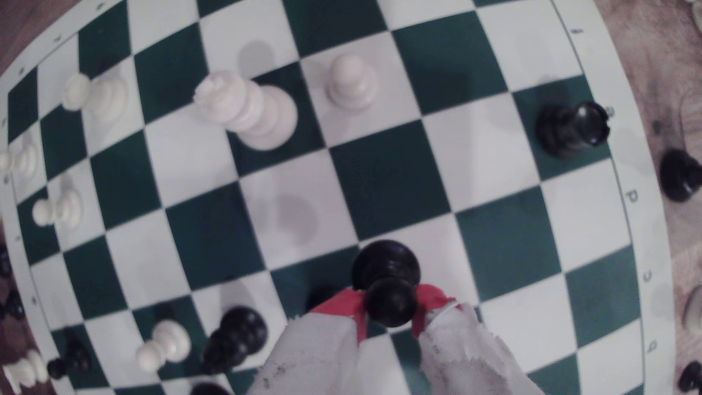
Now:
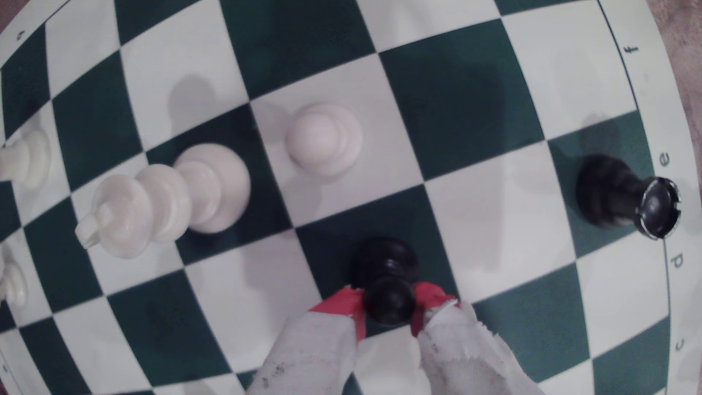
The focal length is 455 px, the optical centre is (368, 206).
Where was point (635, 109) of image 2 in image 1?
[581, 73]
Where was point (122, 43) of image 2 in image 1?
[201, 16]
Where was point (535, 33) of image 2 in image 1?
[501, 20]
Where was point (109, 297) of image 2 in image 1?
[166, 210]
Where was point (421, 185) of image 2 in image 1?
[419, 120]
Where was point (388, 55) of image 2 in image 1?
[397, 33]
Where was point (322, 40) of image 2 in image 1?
[352, 21]
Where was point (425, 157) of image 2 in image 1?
[422, 100]
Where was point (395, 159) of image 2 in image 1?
[401, 101]
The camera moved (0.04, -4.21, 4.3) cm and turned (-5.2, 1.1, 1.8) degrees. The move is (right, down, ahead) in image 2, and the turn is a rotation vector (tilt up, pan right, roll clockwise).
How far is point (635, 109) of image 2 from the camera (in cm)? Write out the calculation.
Same point in image 1: (581, 73)
Lens distortion: too large to triangulate
Depth ≈ 11.4 cm
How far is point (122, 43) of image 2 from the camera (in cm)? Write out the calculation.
Same point in image 1: (201, 16)
Lens distortion: too large to triangulate
Depth ≈ 11.5 cm
